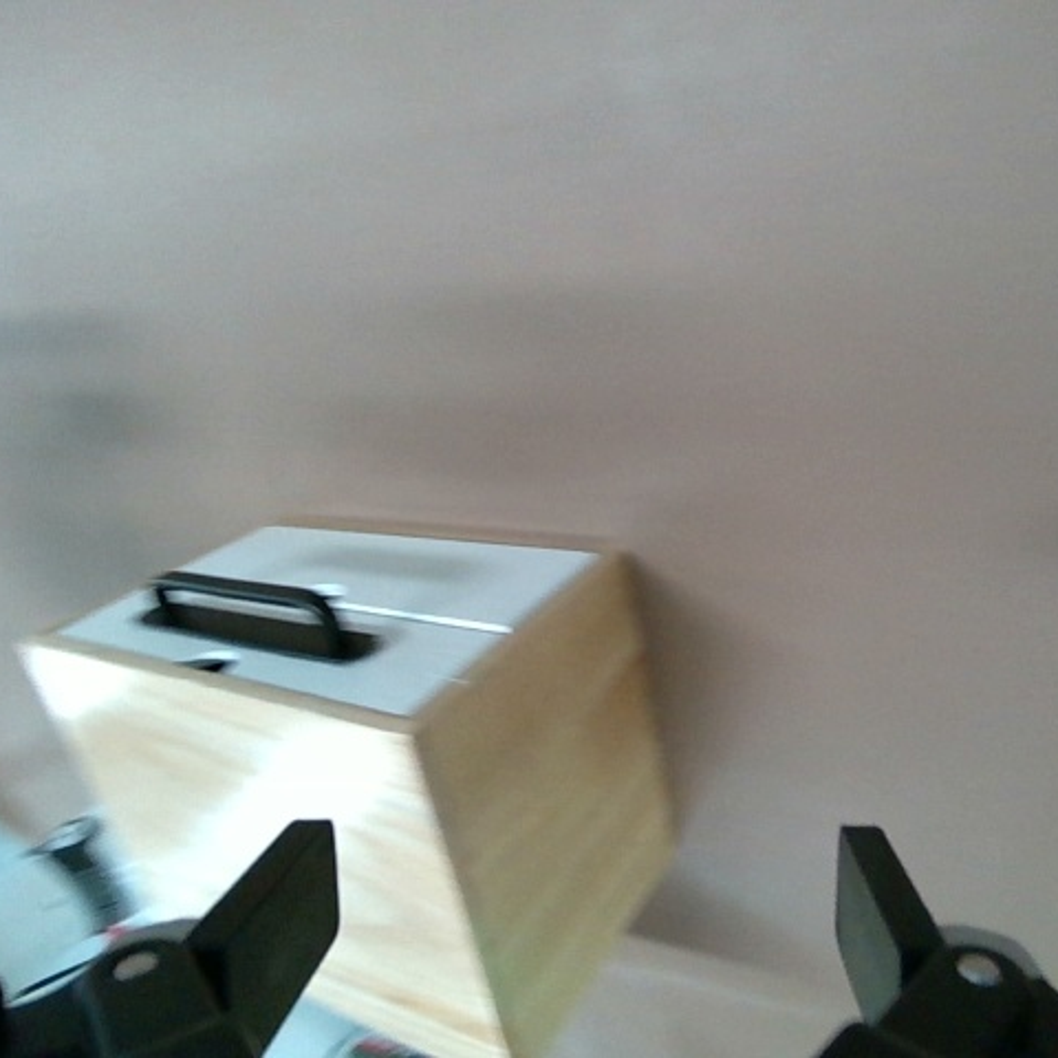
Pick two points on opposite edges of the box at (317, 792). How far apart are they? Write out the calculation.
True size: about 40.9 cm
Opposite edges: (91, 792), (668, 792)
Apparent size = 668 - 91 = 577 px
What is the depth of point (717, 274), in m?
0.446
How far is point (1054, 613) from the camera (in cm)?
43.7
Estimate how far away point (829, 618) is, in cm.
50.2
